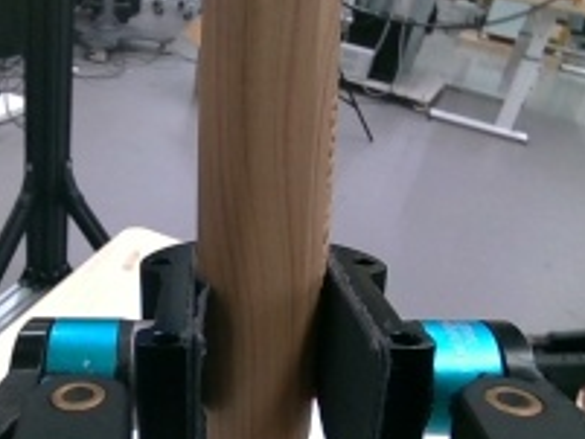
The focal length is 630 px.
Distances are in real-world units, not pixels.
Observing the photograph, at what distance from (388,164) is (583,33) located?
292.7cm

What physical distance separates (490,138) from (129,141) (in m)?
1.889

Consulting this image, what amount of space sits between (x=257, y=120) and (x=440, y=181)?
2772 millimetres

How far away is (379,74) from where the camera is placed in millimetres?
3731

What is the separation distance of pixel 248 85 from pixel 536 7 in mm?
3514

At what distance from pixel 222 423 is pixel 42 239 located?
1.518m

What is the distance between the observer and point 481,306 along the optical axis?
6.505 ft

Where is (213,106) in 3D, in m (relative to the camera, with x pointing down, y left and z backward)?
(-0.016, 0.011, -0.088)

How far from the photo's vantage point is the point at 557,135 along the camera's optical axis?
12.101ft

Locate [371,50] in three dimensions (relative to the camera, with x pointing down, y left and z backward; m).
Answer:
(-0.916, -0.409, -3.633)

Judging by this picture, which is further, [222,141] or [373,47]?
[373,47]

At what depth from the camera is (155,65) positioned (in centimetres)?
343.7

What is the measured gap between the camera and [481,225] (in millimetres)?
2486

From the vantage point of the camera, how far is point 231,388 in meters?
0.093

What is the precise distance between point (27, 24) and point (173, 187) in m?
1.028

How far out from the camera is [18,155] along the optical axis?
2.192 meters

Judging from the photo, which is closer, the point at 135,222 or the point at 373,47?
the point at 135,222

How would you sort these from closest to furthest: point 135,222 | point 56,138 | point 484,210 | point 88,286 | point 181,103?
point 88,286 → point 56,138 → point 135,222 → point 484,210 → point 181,103

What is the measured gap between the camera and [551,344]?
47.0cm

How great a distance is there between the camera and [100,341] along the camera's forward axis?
0.080 metres

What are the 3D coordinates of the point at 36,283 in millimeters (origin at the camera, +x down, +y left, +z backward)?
(163, 659, -1546)

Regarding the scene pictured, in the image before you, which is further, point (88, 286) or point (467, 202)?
point (467, 202)

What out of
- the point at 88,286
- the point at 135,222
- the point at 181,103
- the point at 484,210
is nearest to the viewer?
the point at 88,286
